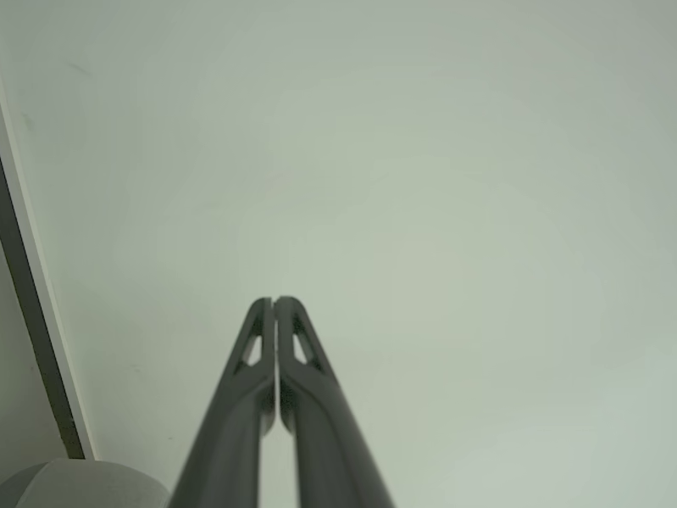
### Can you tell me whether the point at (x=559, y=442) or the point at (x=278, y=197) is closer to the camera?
The point at (x=278, y=197) is closest.

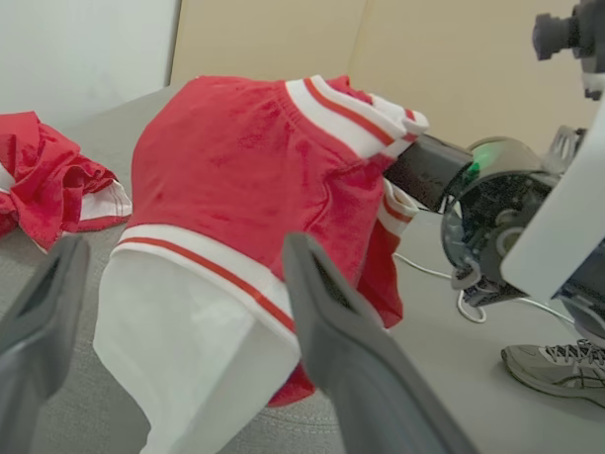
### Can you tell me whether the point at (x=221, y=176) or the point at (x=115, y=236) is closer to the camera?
The point at (x=221, y=176) is closest.

